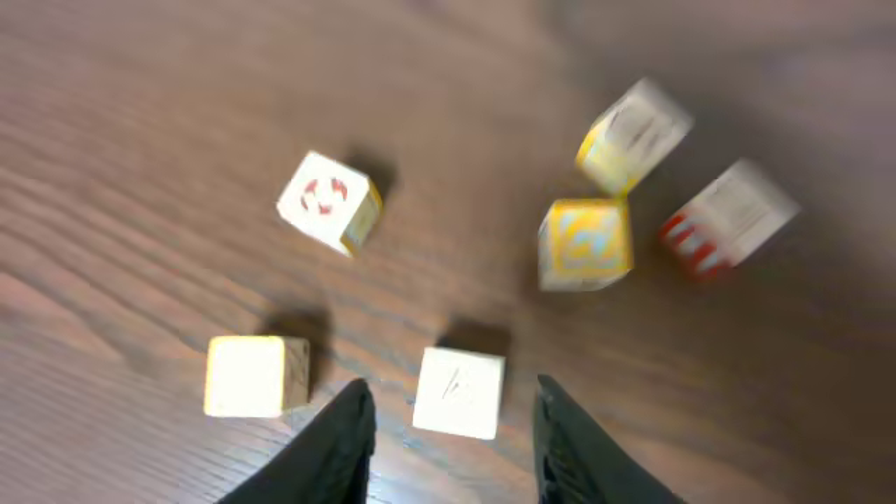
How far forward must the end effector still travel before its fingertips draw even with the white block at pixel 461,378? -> Around 6.1 cm to go.
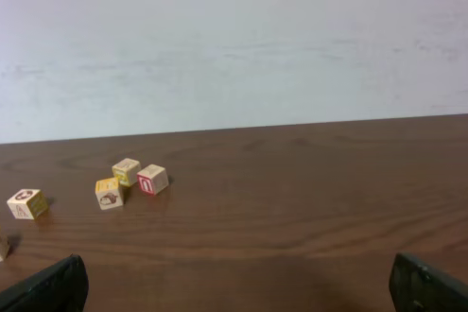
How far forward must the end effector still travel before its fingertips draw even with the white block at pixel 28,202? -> Around 26.8 cm to go.
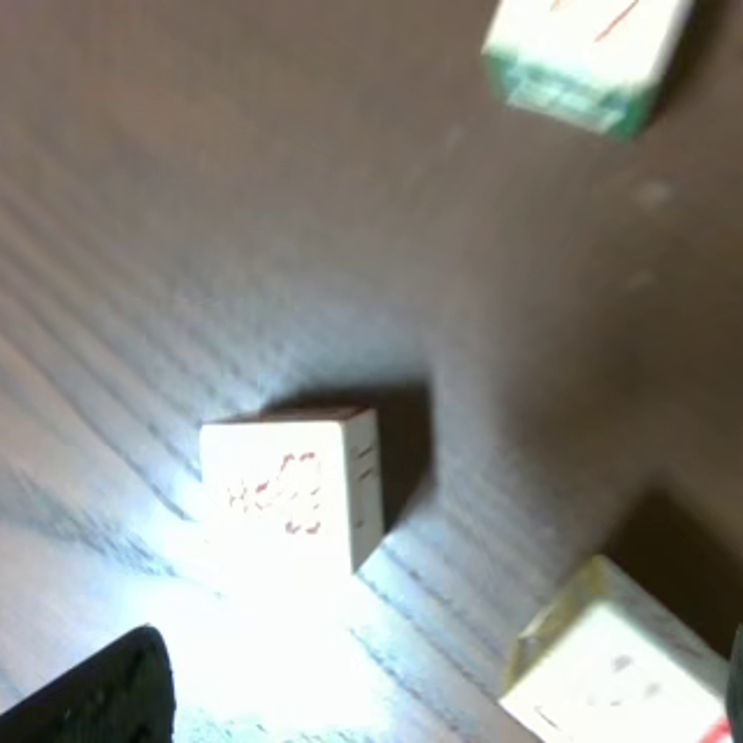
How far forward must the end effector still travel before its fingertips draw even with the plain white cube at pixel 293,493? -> Around 5.5 cm to go.
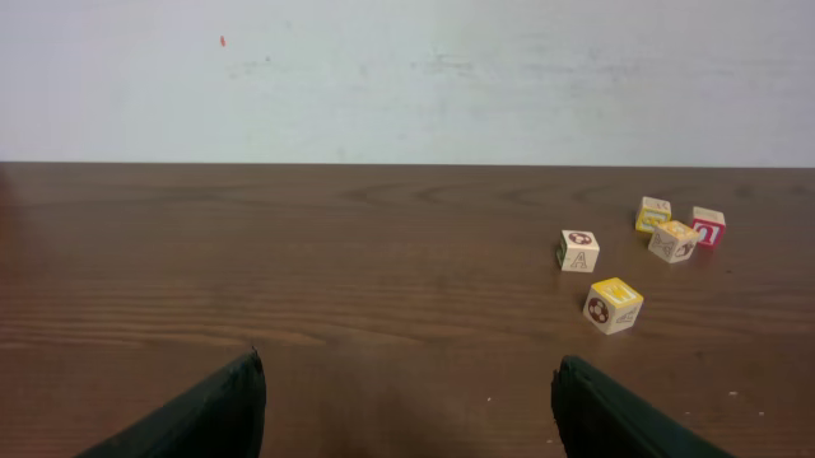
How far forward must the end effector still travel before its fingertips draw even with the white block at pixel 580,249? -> Around 27.3 cm to go.
